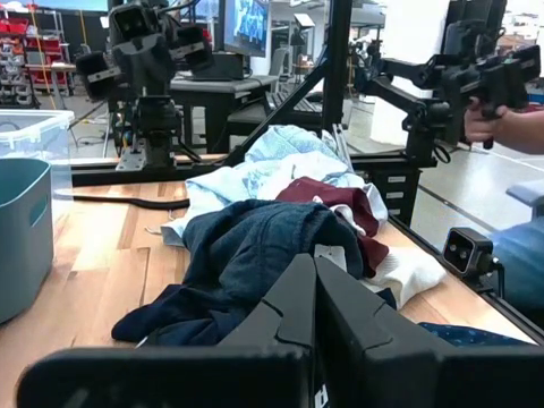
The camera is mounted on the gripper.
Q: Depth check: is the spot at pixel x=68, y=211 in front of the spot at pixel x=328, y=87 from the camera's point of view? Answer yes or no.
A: yes
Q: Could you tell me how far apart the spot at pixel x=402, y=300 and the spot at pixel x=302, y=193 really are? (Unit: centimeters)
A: 19.8
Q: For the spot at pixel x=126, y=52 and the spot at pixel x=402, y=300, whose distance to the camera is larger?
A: spot at pixel x=126, y=52
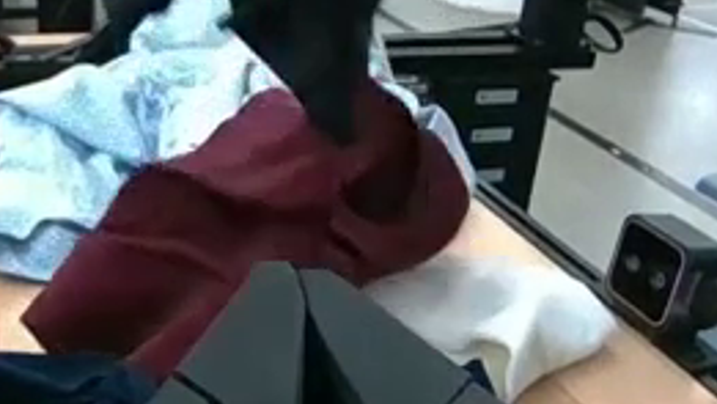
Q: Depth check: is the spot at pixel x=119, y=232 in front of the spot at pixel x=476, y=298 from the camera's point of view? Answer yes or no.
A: yes
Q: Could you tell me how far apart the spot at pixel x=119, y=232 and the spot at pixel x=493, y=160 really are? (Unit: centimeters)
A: 69.1
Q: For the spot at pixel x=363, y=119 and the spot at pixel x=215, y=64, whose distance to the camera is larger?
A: spot at pixel x=215, y=64
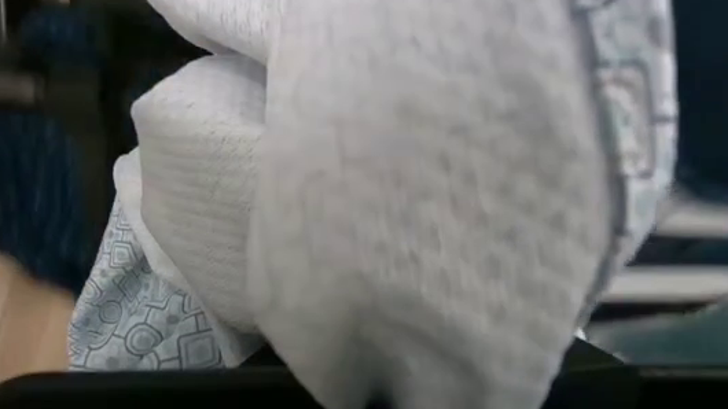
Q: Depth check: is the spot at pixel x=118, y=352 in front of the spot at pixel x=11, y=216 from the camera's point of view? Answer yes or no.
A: yes
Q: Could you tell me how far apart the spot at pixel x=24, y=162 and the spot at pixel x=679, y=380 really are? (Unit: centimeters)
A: 47.7
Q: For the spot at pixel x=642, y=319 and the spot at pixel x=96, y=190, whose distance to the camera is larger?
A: spot at pixel x=642, y=319
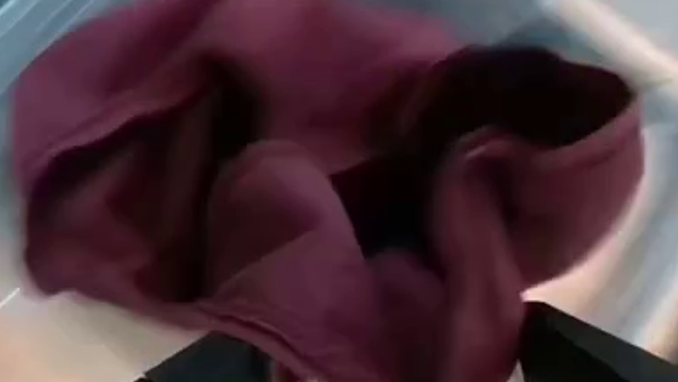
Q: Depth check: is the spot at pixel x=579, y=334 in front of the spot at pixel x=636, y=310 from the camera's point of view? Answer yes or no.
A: yes
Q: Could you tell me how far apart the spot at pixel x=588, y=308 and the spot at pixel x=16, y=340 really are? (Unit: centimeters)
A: 30.6
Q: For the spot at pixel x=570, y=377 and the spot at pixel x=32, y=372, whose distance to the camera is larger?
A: spot at pixel x=32, y=372
